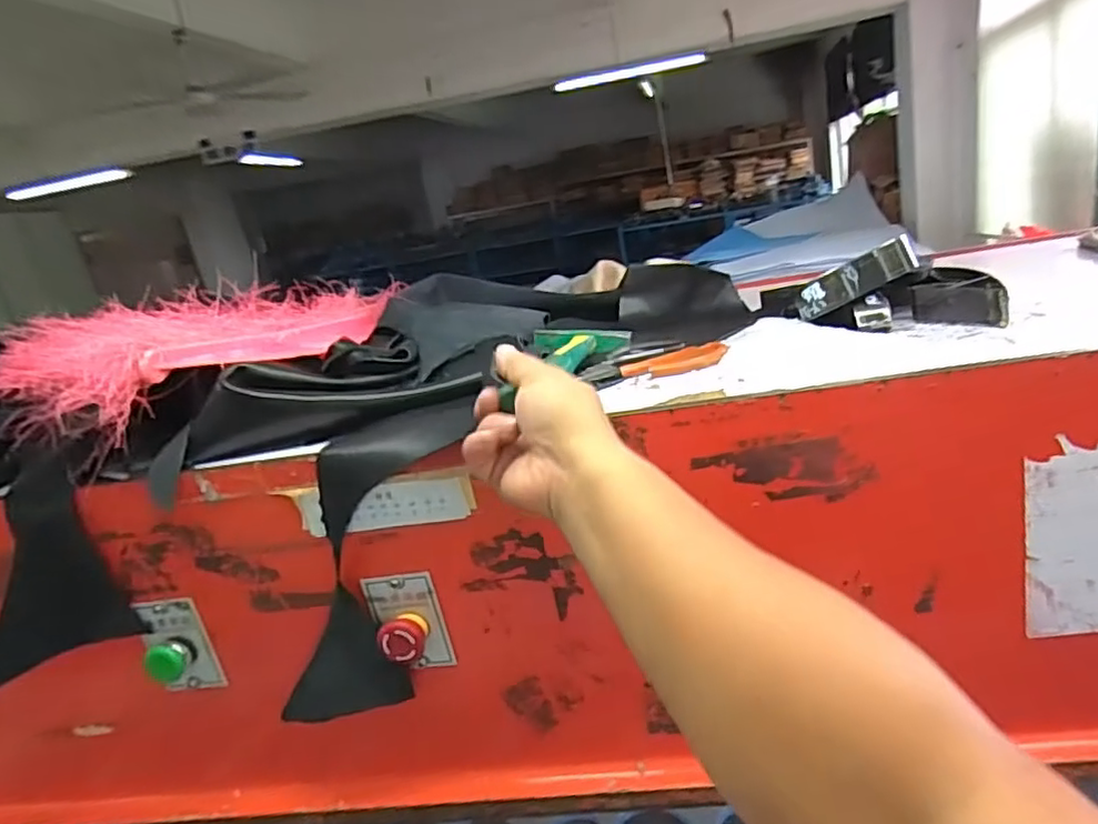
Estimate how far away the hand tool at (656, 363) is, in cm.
59.2
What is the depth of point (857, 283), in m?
0.59
